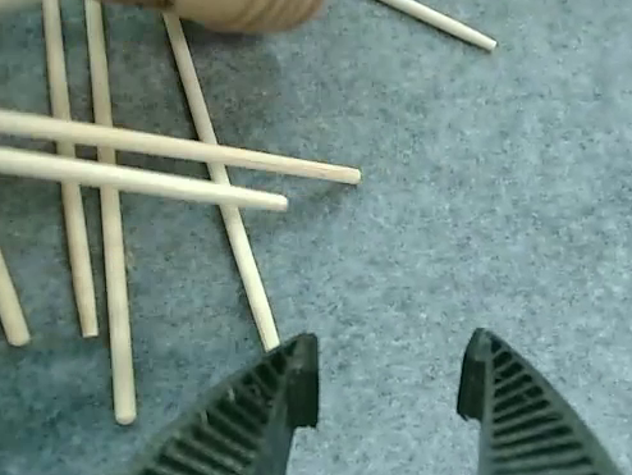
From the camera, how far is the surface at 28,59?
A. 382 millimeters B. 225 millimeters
B. 225 millimeters
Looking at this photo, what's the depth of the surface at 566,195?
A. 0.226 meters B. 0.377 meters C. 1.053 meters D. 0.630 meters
A. 0.226 meters
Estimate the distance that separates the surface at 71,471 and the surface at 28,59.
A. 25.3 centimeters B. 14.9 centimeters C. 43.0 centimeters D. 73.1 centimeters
B. 14.9 centimeters
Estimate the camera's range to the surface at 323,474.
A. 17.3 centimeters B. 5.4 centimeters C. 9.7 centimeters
A. 17.3 centimeters
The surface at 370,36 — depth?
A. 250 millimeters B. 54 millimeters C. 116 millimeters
A. 250 millimeters
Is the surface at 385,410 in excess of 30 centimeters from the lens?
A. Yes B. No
B. No
